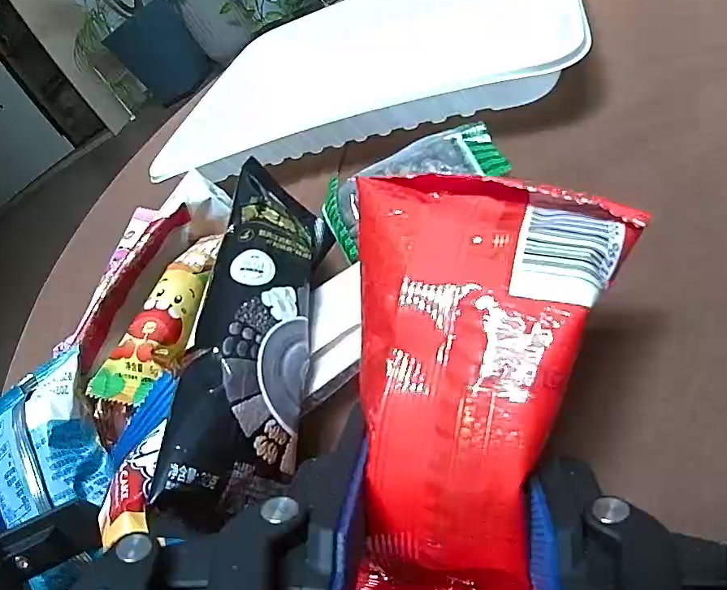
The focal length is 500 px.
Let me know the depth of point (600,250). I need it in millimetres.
89
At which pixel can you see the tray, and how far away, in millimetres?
(392,70), 311 millimeters
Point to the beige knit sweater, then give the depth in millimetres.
no beige knit sweater in this image
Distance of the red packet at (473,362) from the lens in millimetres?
89
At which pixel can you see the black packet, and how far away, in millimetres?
(254,362), 159 millimeters
